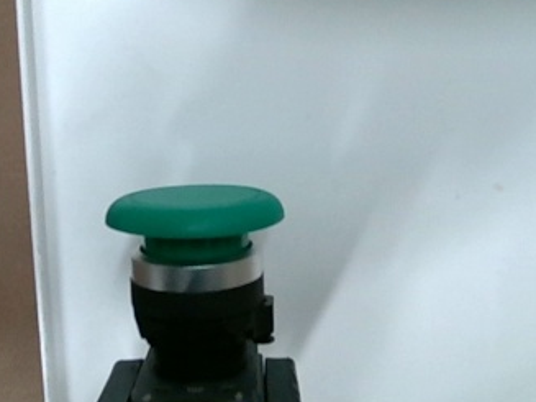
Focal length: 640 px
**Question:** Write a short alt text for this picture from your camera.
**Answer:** A green mushroom-shaped push button on a black base against a white background.

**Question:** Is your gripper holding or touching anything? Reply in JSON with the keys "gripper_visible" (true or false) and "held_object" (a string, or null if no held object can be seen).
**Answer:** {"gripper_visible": false, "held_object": null}

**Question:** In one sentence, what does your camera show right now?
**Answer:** A round green mushroom-shaped top with a silver ring beneath it sits on a black base, in front of a plain white surface with a brown strip at the left edge.

